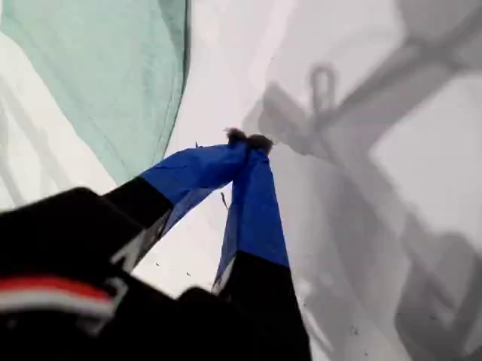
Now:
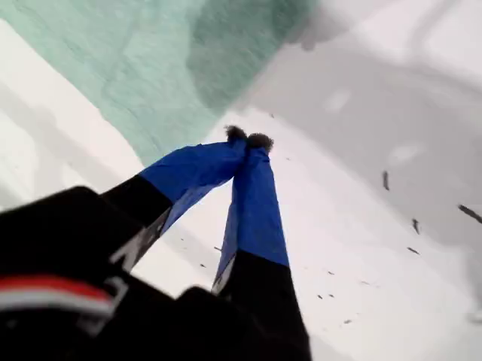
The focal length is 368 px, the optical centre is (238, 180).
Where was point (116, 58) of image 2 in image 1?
[66, 80]
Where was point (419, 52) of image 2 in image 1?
[225, 56]
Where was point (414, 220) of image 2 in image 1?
hidden
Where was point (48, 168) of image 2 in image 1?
[35, 187]
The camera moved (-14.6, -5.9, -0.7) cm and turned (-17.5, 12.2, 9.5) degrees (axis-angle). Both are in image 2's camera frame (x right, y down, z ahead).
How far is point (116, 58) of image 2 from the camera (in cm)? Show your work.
Match in image 1: (66, 80)
Lens distortion: small
Corrected for the turn = (66, 80) rotated by (17.5, -12.2, -9.5) degrees = (-109, -35)
Parallax in x = -109 - 116 = -225 px
Pixels from centre = -109 - 238 = -347 px
Depth = (focal length * move right - pixels from centre * move ahead) / parallax = (368 * (-14.6) - (-347) * (-0.7)) / (-225) = (-5372.8 - 242.9) / (-225) = -5615.7 / (-225) = 25.0 cm
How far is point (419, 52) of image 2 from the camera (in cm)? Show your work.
Match in image 1: (225, 56)
Lens distortion: small
Corrected for the turn = (225, 56) rotated by (17.5, -12.2, -9.5) degrees = (99, -85)
Parallax in x = 99 - 419 = -320 px
Pixels from centre = 99 - 238 = -139 px
Depth = (focal length * move right - pixels from centre * move ahead) / parallax = (368 * (-14.6) - (-139) * (-0.7)) / (-320) = (-5372.8 - 97.3) / (-320) = -5470.1 / (-320) = 17.1 cm
